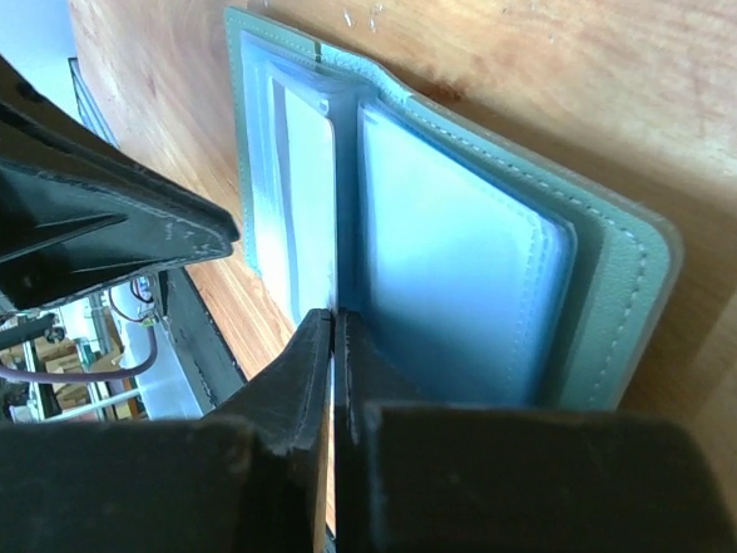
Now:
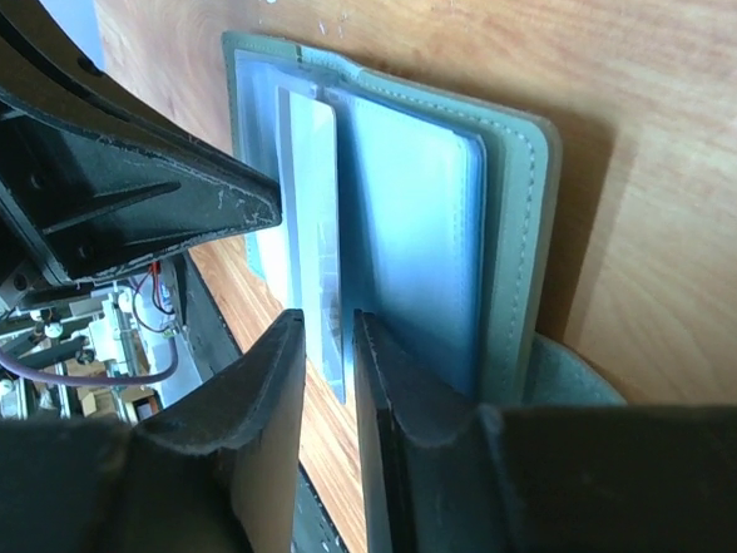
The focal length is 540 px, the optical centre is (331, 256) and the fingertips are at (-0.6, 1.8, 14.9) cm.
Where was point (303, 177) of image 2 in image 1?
[304, 188]
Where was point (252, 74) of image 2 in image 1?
[253, 64]
